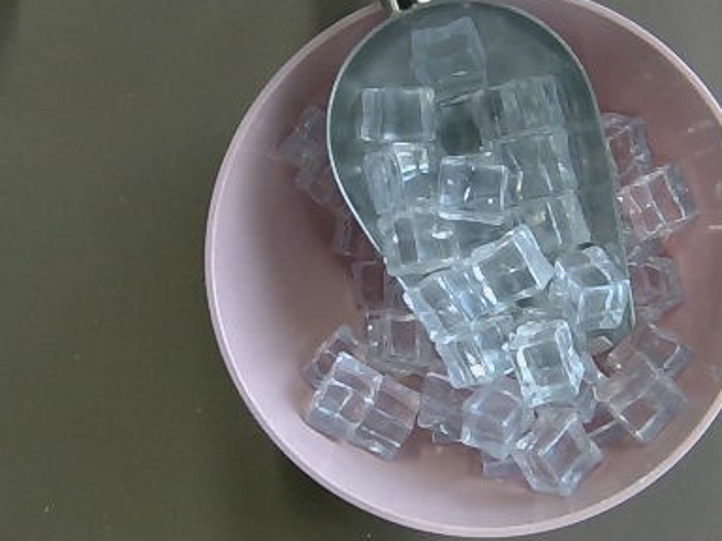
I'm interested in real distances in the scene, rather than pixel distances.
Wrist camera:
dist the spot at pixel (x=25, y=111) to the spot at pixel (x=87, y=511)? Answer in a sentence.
I'd say 197mm.
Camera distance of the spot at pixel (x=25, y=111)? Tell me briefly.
Around 443mm.
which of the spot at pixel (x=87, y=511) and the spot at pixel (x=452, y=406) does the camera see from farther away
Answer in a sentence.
That's the spot at pixel (x=87, y=511).
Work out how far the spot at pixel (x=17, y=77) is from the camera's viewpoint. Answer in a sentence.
I'd say 444mm.
